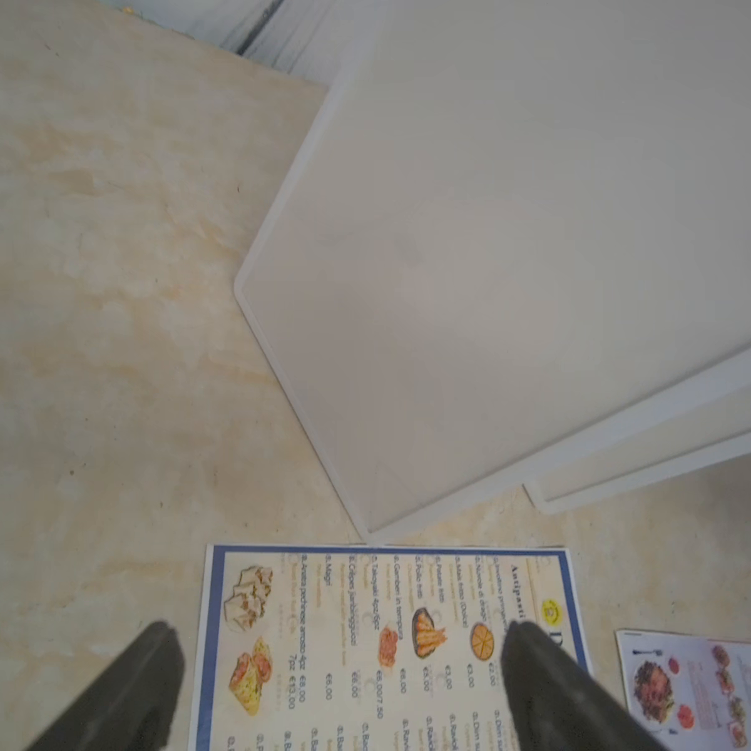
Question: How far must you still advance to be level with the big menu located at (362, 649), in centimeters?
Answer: 11.6

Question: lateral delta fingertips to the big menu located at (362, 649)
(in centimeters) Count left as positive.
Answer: -2.2

